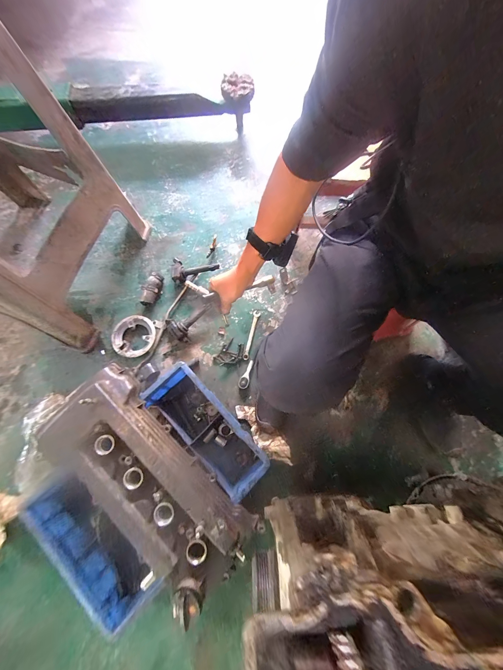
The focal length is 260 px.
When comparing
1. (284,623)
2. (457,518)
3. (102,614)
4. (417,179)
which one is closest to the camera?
(284,623)

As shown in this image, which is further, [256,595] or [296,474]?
[296,474]

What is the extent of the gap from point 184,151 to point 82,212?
51.8cm

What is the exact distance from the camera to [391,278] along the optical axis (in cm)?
45.4

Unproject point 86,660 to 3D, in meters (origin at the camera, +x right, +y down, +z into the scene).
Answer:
(-0.356, 0.704, 0.551)

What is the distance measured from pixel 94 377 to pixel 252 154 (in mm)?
879

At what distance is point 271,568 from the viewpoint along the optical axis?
0.409 metres

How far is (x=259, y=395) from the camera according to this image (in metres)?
0.694

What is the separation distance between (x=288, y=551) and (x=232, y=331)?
520 mm

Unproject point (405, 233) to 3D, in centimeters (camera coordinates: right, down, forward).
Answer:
(25.1, -16.5, 41.5)

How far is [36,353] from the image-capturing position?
71.1 centimetres

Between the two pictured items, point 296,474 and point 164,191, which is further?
point 164,191

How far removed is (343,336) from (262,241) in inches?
15.77

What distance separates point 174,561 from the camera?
1.506 feet

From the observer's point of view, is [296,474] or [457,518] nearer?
[457,518]

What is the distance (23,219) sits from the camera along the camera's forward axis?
843 millimetres

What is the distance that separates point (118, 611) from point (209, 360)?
1.754 feet

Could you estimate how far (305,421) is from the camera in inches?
27.10

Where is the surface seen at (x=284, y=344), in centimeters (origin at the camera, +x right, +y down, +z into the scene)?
(9.4, 2.8, 72.2)

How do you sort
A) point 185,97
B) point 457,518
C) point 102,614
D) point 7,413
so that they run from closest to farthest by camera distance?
point 457,518 < point 102,614 < point 7,413 < point 185,97

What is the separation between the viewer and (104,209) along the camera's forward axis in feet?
2.123

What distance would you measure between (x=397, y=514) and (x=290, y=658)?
38.5 centimetres

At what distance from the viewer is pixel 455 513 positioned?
0.429 meters
